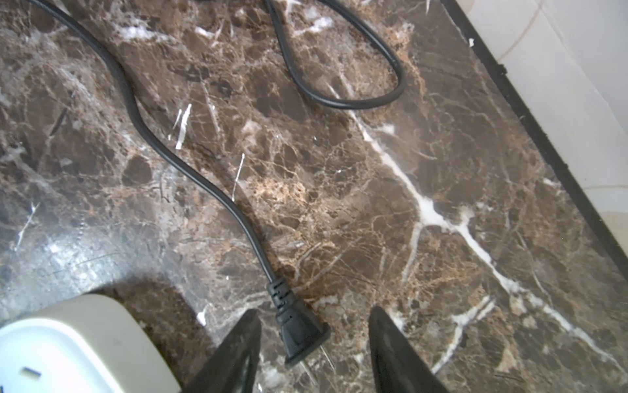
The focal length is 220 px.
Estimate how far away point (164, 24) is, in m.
0.13
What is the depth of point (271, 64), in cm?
13.8
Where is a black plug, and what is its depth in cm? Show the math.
Position in the image: (304, 333)
Opposite edges: (280, 335), (327, 324)
Size in the image = √((327 − 280)² + (335 − 324)²) = 48 px
Real size ≈ 2.7 cm
Depth = focal length × real size / size in the image = 220 × 2.7 / 48 = 12.4 cm
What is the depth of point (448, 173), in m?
0.15
